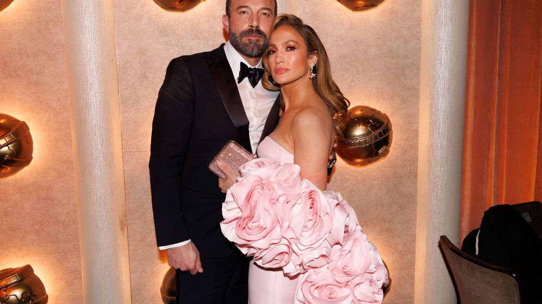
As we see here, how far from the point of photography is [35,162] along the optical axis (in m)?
2.75

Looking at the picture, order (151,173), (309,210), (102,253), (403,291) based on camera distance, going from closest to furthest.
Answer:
(309,210) < (151,173) < (102,253) < (403,291)

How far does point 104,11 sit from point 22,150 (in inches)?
37.8

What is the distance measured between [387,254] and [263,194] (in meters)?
1.99

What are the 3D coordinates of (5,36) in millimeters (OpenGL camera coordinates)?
(-1706, 741, -2654)

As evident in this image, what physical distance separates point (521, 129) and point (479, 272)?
1.58 meters

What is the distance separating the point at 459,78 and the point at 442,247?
3.74 ft

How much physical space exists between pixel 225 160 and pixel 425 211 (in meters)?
1.73

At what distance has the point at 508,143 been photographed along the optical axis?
10.8 ft

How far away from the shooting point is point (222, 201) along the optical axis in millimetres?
2170

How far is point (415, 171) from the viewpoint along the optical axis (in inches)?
125

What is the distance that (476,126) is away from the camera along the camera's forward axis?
3207mm

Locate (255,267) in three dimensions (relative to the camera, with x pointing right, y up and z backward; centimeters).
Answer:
(-7, -54, -195)

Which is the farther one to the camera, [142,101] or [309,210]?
[142,101]

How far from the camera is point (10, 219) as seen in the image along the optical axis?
2.76 meters

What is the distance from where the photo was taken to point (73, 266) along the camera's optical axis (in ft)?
9.40

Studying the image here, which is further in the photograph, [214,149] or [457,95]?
[457,95]

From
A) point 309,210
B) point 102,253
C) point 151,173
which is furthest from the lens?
point 102,253

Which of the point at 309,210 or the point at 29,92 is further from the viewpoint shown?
the point at 29,92

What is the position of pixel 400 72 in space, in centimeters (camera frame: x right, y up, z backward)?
(94, 58, -308)

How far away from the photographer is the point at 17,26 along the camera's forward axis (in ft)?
8.73

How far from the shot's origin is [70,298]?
2888 mm

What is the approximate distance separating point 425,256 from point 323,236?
1.78 m
